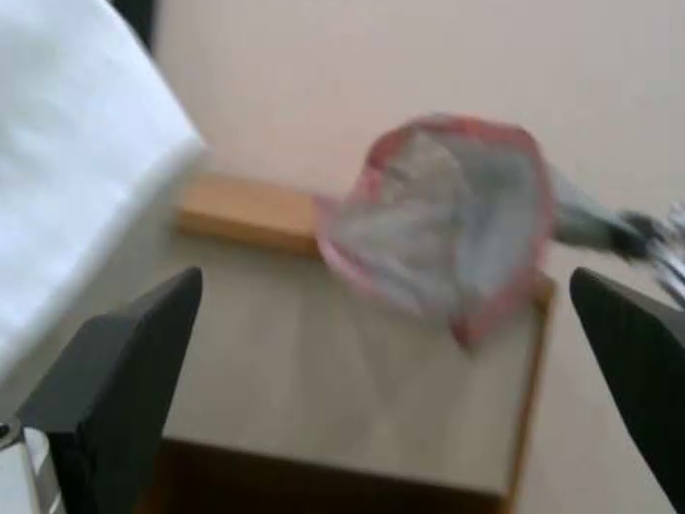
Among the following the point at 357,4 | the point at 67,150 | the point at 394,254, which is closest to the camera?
the point at 67,150

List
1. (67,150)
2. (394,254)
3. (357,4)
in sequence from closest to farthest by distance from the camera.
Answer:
(67,150) < (394,254) < (357,4)

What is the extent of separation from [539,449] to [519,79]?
1.489 ft

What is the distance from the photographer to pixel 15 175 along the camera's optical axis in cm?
14.7

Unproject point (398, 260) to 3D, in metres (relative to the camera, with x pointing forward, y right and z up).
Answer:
(0.385, 0.045, -0.002)

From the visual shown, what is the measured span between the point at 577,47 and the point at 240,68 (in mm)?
506

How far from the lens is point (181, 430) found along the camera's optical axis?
1.407 ft

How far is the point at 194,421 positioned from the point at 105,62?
317 millimetres

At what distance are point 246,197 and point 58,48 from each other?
0.376m

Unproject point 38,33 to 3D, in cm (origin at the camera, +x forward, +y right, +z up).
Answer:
(15.2, -9.7, 5.3)

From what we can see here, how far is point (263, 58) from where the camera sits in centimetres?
71.2

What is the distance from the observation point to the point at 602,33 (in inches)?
28.43

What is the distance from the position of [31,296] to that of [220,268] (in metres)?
0.262

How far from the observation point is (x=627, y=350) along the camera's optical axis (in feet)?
0.350

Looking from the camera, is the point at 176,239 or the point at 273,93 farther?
the point at 273,93

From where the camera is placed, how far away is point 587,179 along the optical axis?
0.746 metres

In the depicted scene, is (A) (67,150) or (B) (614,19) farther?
(B) (614,19)

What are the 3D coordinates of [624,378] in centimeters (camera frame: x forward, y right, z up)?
(10.7, 6.4, -2.1)

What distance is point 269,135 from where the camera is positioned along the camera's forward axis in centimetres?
72.6

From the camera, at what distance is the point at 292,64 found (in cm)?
71.4

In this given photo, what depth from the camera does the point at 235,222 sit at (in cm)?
39.1

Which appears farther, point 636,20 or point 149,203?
point 636,20

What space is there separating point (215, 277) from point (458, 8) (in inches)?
19.84
